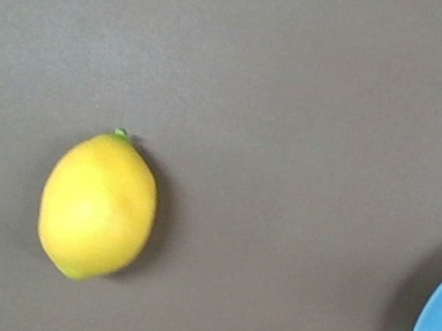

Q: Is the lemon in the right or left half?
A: left
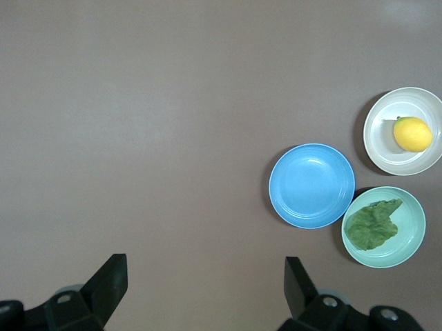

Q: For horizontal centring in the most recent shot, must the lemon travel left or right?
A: left
